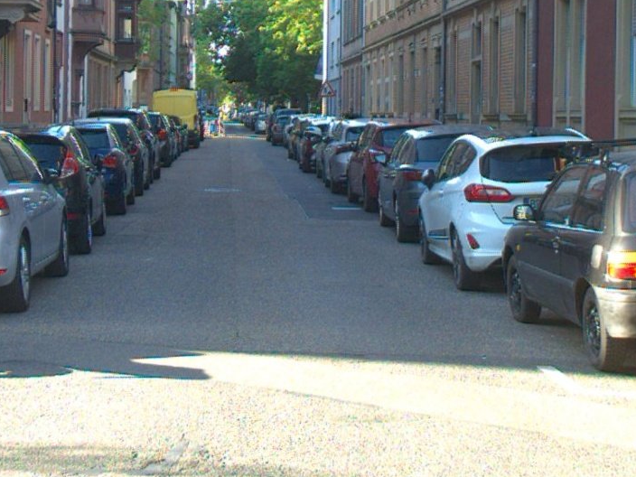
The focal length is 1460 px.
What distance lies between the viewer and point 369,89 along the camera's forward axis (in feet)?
211

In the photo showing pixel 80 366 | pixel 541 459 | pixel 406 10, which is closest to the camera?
pixel 541 459

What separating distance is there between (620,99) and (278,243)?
7.08m

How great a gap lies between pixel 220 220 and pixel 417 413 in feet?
43.6

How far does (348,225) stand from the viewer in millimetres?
21723

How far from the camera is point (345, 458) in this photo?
22.7 ft

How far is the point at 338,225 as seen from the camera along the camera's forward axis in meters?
21.7

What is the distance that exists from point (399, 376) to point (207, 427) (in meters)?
2.04

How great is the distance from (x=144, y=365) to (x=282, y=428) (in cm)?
199

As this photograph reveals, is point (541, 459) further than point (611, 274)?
No

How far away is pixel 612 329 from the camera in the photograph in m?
9.71

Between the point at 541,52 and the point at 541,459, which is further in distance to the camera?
the point at 541,52

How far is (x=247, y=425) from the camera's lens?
7544 mm

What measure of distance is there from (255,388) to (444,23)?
32.9 m

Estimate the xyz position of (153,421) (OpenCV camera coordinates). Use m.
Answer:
(-0.85, 0.90, 7.61)

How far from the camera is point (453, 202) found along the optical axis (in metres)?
14.5

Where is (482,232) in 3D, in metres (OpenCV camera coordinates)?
(1.55, -0.05, 13.79)

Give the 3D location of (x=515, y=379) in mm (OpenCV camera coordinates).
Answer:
(1218, 827, 9165)

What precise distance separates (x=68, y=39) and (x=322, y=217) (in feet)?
104

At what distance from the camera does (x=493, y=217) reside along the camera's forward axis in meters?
13.7

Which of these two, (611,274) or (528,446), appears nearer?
(528,446)

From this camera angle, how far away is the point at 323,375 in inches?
355

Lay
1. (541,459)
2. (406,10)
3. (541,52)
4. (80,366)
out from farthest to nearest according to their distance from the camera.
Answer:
(406,10)
(541,52)
(80,366)
(541,459)
